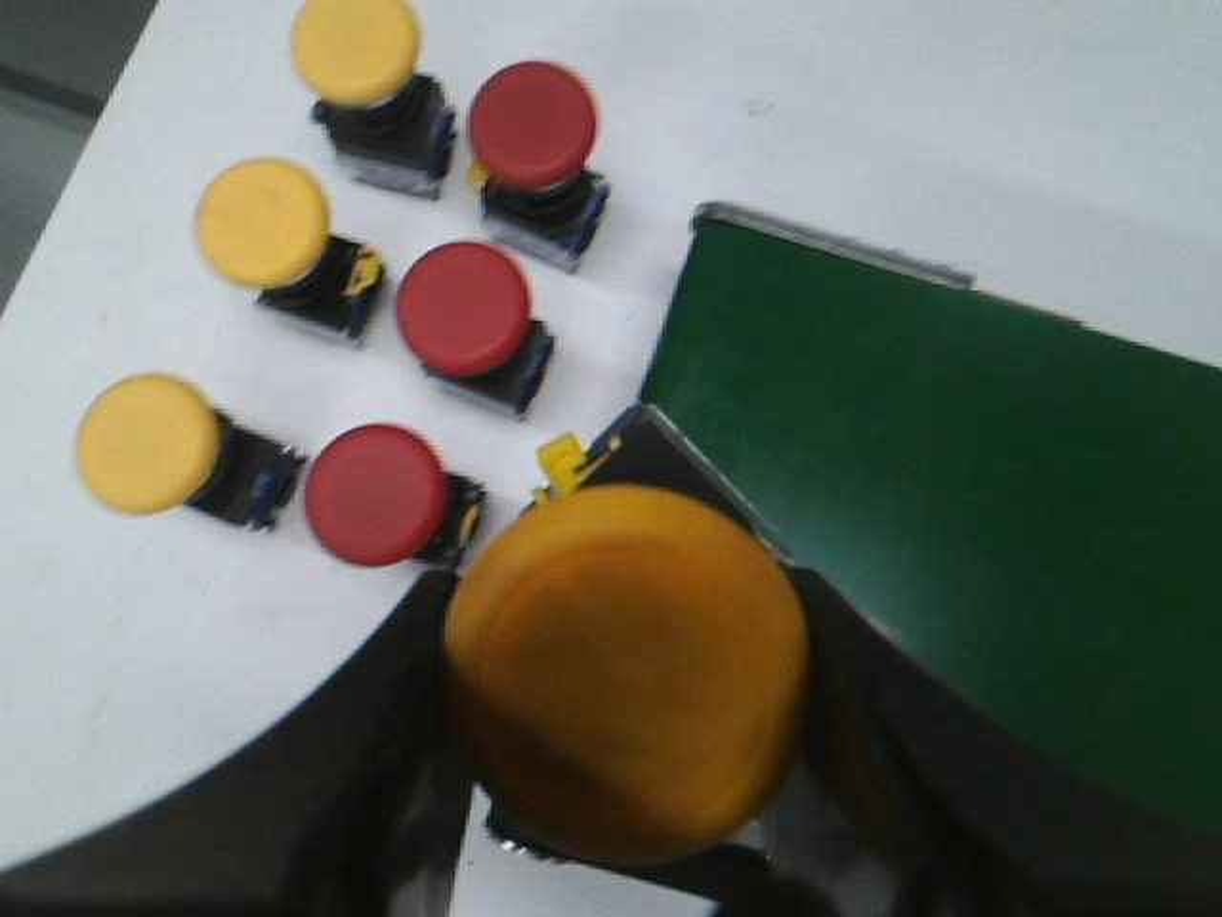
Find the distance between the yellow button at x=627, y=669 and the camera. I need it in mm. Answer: Approximately 95mm.
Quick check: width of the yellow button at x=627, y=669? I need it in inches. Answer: Approximately 1.5in.
